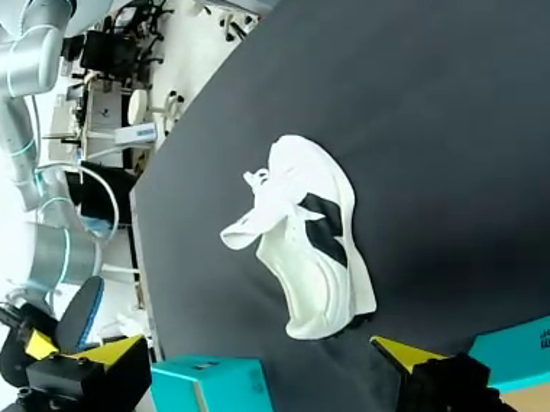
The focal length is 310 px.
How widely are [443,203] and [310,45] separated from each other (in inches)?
13.43

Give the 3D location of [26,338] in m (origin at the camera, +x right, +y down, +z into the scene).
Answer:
(-0.272, 0.142, 0.229)

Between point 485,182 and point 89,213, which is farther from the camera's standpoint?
point 89,213

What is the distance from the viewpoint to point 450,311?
303 millimetres

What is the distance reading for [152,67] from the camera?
330.0cm

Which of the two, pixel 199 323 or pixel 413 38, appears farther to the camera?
pixel 199 323

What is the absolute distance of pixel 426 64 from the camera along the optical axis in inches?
13.03

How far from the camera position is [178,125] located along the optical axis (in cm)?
84.3

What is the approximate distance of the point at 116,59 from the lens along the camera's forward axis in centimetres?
281.7

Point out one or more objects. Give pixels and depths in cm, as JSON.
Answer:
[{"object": "shoe", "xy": [309, 236], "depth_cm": 36.3}]

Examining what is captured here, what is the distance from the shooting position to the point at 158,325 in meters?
0.952

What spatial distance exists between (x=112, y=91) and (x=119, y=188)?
1819 millimetres

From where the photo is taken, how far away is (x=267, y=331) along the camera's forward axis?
53.6cm

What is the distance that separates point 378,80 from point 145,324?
2651 mm

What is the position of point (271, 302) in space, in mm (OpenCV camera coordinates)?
(-6, 174, 531)

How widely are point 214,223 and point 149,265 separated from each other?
47.6cm

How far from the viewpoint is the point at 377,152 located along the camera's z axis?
1.277ft

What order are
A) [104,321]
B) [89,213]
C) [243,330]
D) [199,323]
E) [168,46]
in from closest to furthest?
[243,330], [199,323], [89,213], [104,321], [168,46]
